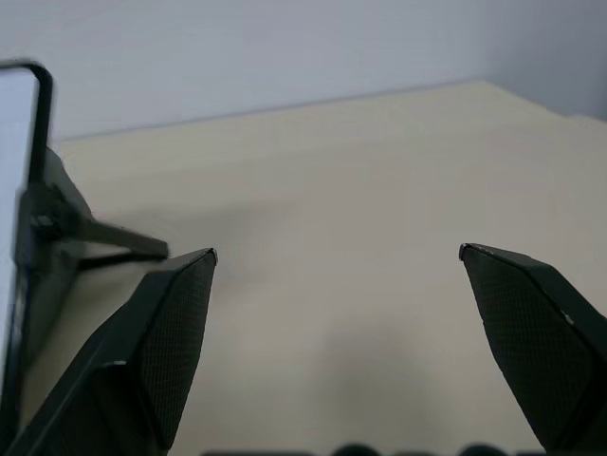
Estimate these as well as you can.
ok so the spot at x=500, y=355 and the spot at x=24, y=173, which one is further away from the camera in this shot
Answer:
I think the spot at x=24, y=173.
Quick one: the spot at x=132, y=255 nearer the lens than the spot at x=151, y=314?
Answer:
no
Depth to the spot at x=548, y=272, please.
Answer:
The camera is 75 millimetres from the spot at x=548, y=272.
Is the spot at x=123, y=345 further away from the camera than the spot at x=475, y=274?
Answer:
no
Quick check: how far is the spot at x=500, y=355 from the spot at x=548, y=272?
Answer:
Estimated: 24 millimetres.
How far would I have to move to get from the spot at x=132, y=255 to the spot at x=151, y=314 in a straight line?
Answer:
Straight line: 191 millimetres.
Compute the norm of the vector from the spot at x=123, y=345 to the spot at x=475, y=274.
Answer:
Somewhere around 84 millimetres.
